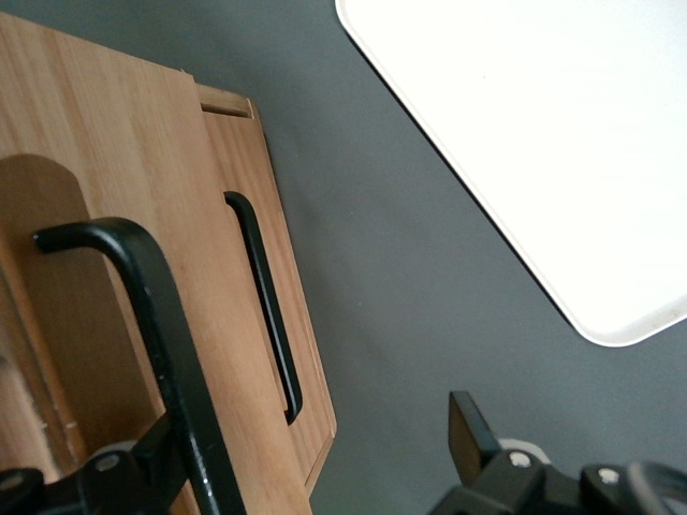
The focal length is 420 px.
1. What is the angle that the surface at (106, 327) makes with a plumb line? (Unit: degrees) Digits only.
1
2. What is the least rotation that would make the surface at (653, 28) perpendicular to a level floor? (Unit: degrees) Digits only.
90
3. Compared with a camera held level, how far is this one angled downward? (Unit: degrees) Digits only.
69
